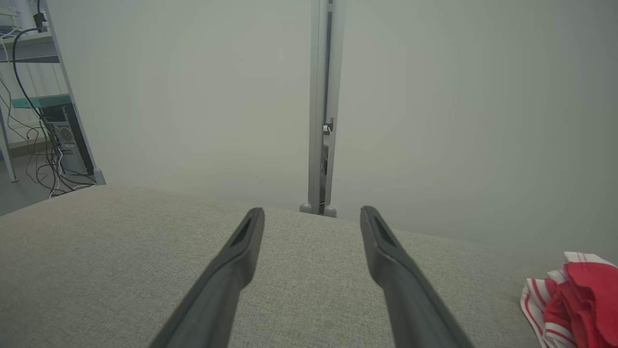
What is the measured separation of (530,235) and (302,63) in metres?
0.720

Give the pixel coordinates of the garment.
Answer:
[577, 299]

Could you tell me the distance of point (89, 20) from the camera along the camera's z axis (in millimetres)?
722

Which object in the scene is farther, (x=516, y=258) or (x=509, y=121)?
(x=509, y=121)

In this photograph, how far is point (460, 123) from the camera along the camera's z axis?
1.771 feet

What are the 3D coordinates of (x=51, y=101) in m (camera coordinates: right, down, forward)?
(-1.317, -0.471, 1.153)

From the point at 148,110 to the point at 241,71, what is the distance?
38.5 centimetres

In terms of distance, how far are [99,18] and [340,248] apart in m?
1.014

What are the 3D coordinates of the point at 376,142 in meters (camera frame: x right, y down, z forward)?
(0.178, -0.133, 0.620)

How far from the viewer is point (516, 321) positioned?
228 millimetres

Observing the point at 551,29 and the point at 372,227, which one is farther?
the point at 551,29

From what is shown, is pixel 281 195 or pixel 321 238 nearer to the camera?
pixel 321 238

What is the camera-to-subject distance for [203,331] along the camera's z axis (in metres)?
0.056

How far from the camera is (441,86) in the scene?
1.726 ft

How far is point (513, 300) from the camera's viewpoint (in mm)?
254

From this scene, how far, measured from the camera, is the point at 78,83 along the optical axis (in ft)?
2.751

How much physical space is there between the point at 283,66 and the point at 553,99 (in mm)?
605

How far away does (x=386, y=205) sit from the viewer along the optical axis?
0.677 metres
